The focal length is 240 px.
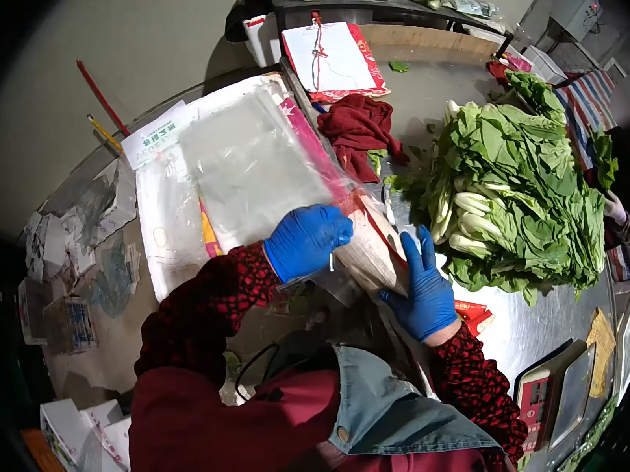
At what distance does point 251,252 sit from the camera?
0.292 meters

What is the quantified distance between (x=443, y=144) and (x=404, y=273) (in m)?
0.300

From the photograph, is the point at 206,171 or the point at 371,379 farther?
the point at 206,171

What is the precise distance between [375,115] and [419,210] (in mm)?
271

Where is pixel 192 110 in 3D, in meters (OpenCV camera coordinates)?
(-0.375, -0.383, 0.594)

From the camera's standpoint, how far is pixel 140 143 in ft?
1.745

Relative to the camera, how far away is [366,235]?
0.338 meters

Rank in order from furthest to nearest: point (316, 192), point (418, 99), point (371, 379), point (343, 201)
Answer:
1. point (418, 99)
2. point (316, 192)
3. point (343, 201)
4. point (371, 379)

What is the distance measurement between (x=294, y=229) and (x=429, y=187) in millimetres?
366

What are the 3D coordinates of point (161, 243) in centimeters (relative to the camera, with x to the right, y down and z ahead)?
(-36.1, 1.3, 48.6)

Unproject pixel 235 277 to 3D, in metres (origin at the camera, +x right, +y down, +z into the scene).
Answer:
(-0.094, 0.048, 0.273)

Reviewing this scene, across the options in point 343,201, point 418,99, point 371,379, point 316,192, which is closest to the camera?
point 371,379

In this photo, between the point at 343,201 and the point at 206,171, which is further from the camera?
the point at 206,171

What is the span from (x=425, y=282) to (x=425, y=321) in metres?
0.052

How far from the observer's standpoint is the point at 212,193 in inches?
20.15

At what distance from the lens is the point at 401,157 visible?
54.0 centimetres

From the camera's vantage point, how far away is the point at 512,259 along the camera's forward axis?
38.1 cm

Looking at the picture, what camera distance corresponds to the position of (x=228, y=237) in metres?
0.476

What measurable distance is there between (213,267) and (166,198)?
1.220 ft

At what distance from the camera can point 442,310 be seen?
0.887 ft

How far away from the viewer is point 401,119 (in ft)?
1.929

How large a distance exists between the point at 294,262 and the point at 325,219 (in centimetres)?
6.3
